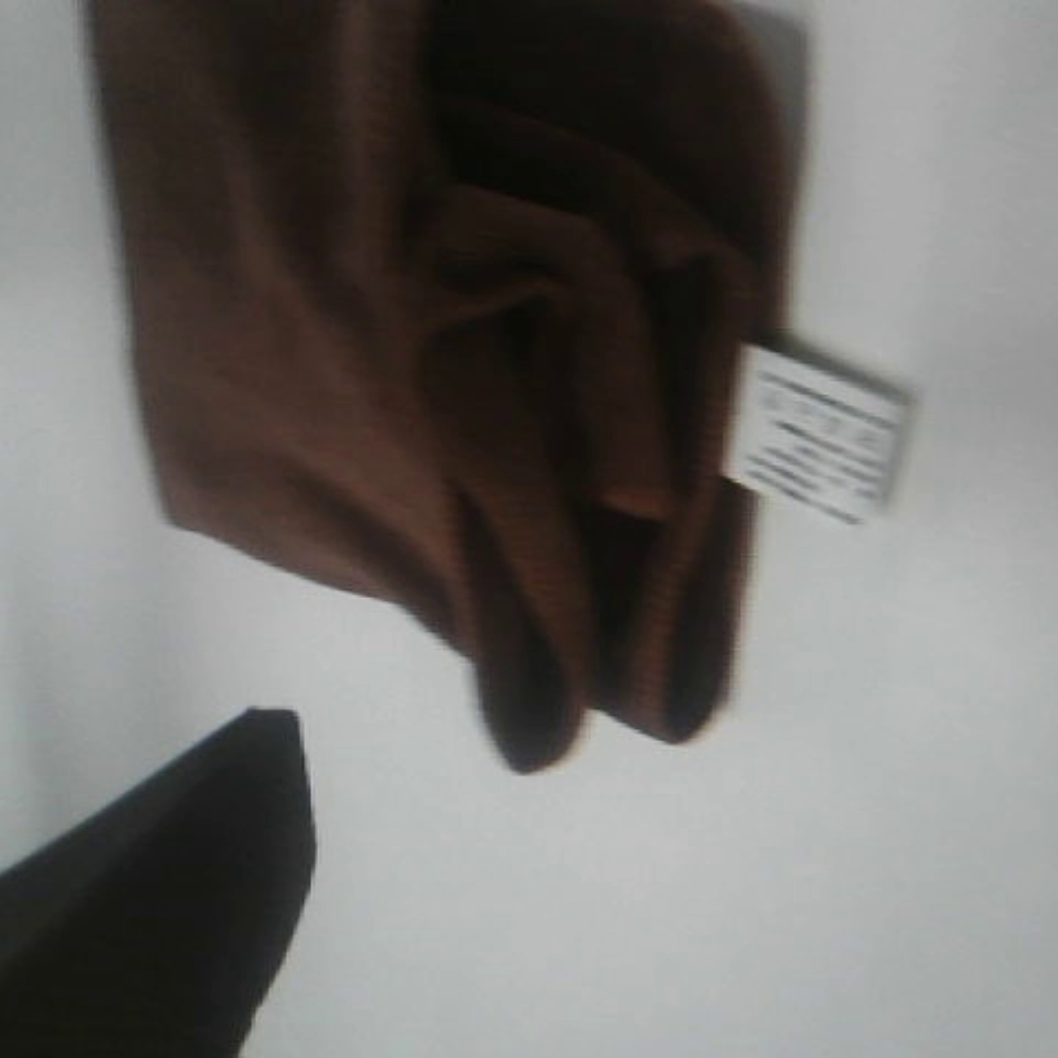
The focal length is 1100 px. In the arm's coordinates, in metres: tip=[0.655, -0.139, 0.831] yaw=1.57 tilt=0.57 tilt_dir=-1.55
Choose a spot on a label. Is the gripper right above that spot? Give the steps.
Label: at (816, 435)
Spot straight below the gripper: (932, 536)
Offset right in the image ~ -0.017 m
Offset up in the image ~ 0.018 m
Image right, in the arm's axes = (cos(yaw), sin(yaw)) = (cos(1.57), sin(1.57)) = (0.001, 1.000)
Image up, in the arm's axes = (-sin(yaw), cos(yaw)) = (-1.000, 0.001)
Move = offset right * image right + offset up * image up = -0.017 * (0.001, 1.000) + 0.018 * (-1.000, 0.001) = (-0.018, -0.017) m
New position = tip + move = (0.655, -0.139) + (-0.018, -0.017) = (0.637, -0.156) m
Length of the move = sqrt((-0.018)**2 + (-0.017)**2) = 0.025 m
Lined up (within 0.02 m)? 0.025 >= 0.02, so no
